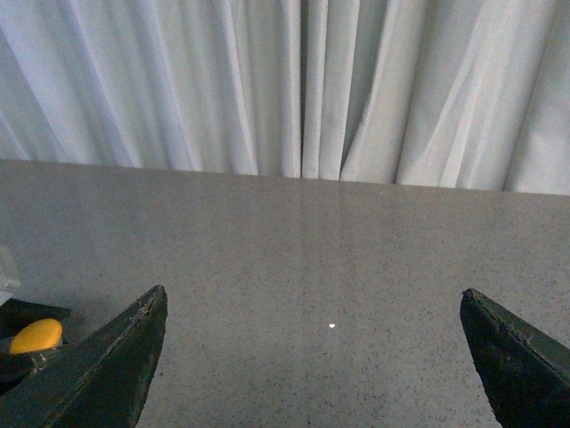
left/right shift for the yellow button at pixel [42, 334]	Left 0.210 metres.
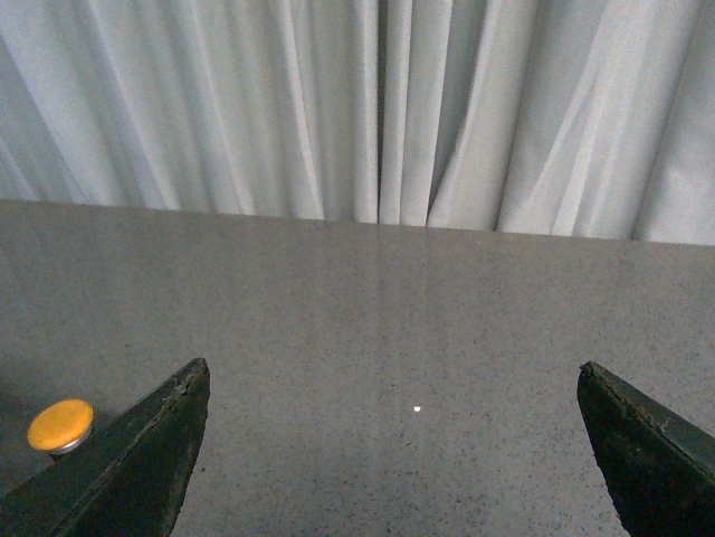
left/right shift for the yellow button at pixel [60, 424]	Left 0.203 metres.
